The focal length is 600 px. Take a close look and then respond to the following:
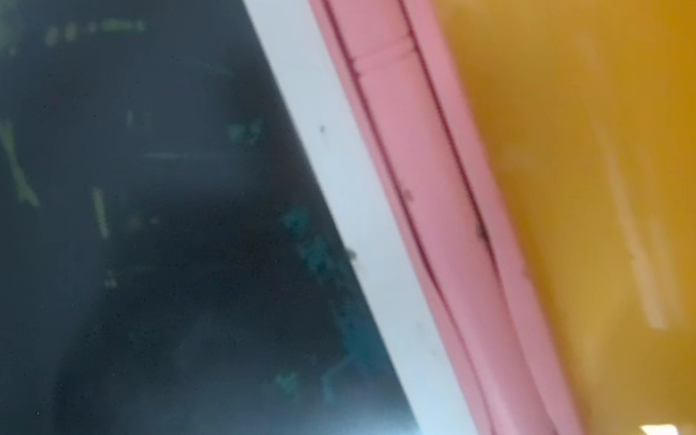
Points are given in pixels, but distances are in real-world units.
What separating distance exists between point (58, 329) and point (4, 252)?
1.4cm

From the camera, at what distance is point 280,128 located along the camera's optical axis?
0.282ft

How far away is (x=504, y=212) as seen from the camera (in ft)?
0.286

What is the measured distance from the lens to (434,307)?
0.303 ft

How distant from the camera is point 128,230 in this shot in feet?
0.301

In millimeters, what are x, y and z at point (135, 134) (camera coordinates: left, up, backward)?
(32, 12, -87)

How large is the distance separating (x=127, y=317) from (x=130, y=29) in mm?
42

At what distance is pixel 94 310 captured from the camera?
0.096m

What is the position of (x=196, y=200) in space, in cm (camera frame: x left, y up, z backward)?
(2.3, 0.3, -9.0)

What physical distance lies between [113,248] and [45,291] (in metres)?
0.014

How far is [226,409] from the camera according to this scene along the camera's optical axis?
0.327 ft

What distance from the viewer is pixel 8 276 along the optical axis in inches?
3.73

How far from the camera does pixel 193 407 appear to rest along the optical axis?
3.93 inches

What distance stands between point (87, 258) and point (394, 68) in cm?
5.4

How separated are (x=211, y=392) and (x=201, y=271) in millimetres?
19

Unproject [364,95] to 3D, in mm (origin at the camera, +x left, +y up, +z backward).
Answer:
(-2, 16, -85)

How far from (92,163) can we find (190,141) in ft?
0.051

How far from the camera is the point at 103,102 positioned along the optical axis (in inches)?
3.39
